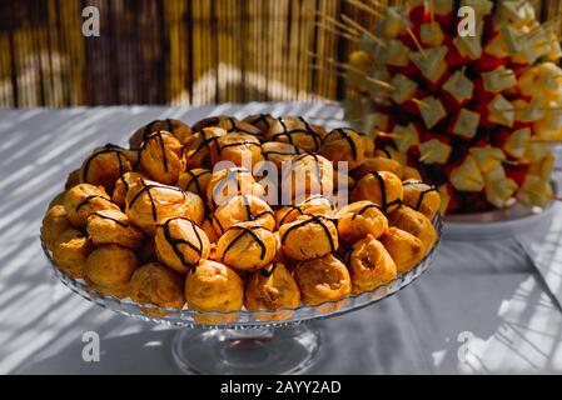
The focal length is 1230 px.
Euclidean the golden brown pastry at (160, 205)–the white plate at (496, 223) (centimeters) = 38
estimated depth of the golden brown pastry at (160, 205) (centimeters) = 92
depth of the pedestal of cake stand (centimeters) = 102
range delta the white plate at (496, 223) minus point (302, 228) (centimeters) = 27
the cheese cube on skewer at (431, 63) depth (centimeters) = 111
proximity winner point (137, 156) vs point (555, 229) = point (137, 156)
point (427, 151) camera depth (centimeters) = 113
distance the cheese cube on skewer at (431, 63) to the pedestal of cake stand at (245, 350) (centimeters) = 31
